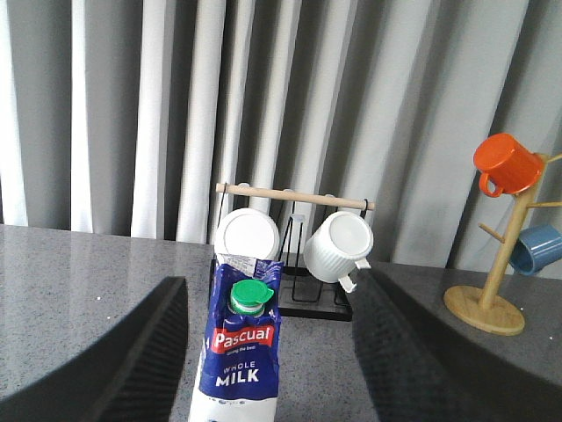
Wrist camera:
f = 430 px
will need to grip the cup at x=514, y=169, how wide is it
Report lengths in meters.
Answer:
About 0.088 meters.
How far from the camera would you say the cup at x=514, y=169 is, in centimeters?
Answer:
About 63.8 centimeters.
